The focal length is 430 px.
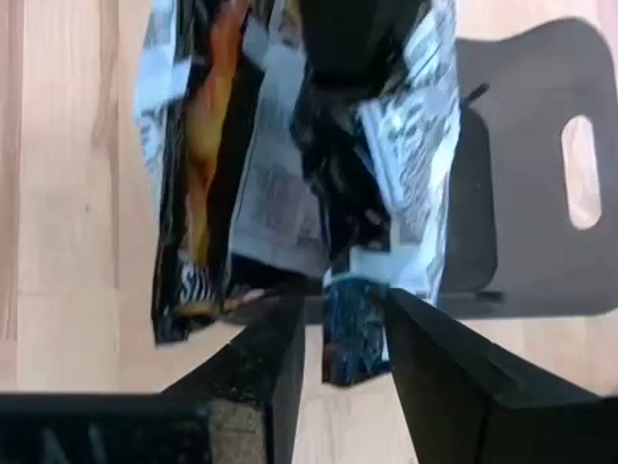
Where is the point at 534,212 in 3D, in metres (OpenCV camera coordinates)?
(0.145, -0.013, 0.275)

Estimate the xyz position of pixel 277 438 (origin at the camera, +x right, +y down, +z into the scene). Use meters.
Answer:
(-0.005, 0.032, 0.065)

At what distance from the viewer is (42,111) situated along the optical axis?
218 millimetres

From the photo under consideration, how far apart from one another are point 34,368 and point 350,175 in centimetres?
19.2

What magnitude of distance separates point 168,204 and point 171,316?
0.029 metres

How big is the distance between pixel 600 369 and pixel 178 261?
284mm

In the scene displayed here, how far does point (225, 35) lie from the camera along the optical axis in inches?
4.19

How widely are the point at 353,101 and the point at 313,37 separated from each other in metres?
0.017

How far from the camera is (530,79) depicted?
28.8 centimetres

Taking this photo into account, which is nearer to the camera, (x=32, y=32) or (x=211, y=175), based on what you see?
(x=211, y=175)

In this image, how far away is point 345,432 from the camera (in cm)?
23.1

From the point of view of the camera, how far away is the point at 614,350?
10.81 inches

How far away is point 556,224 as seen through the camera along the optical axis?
0.278m

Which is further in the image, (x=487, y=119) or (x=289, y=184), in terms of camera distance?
(x=487, y=119)

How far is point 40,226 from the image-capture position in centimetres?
21.0

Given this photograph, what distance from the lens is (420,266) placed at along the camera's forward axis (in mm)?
113

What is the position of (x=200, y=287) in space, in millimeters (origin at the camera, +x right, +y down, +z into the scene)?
(-28, 14, 109)

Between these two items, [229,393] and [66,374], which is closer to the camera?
[229,393]

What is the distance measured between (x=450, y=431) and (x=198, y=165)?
0.267ft

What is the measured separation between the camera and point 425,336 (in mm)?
78

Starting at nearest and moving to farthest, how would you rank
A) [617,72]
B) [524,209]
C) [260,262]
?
[260,262]
[524,209]
[617,72]

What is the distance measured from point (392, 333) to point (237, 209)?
0.166 feet

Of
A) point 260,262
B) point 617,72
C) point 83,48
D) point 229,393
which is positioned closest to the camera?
point 229,393
